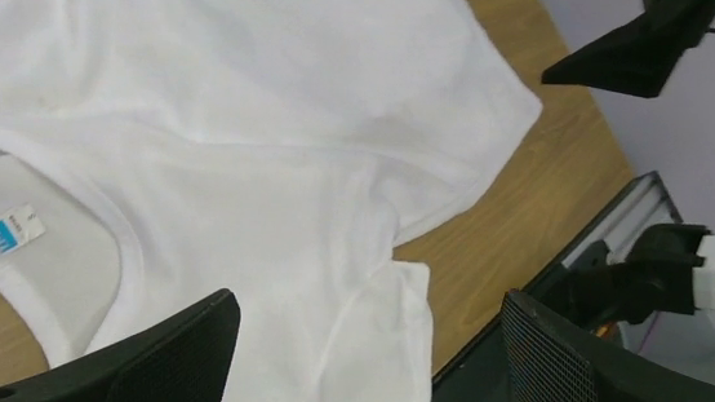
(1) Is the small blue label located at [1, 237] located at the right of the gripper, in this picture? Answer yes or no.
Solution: No
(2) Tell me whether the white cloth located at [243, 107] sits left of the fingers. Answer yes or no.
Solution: Yes
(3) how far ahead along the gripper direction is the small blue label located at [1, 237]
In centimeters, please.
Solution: Approx. 10.9 cm.
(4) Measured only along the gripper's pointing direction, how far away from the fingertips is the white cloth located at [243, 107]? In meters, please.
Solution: That'd be 0.262 m.
